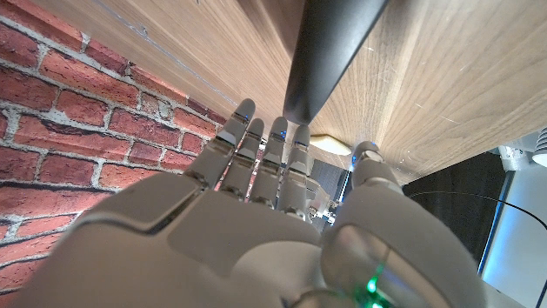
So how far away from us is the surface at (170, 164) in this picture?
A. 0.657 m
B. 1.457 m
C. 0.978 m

A

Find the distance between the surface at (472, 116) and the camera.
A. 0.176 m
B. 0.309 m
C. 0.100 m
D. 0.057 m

A

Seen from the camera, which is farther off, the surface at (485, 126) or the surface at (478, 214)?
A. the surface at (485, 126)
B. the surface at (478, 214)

B

